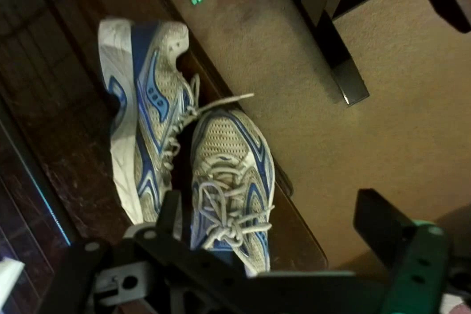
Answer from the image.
would the upright sneaker at (233, 168) be more than 5.9 centimeters across
Answer: Yep.
What's the spatial distance between the upright sneaker at (233, 168) and the tilted sneaker at (144, 119)?
Answer: 12.1 centimeters.
What's the end-to-end length of the upright sneaker at (233, 168)?
Answer: 17.2 centimeters.
Depth estimate for the tilted sneaker at (144, 119), please.
Answer: 39.0 centimeters.
